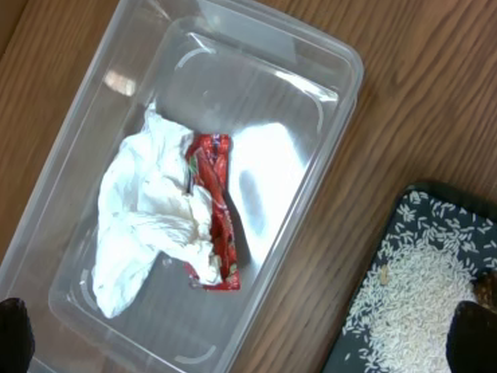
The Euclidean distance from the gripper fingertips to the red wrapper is 29.8 centimetres.
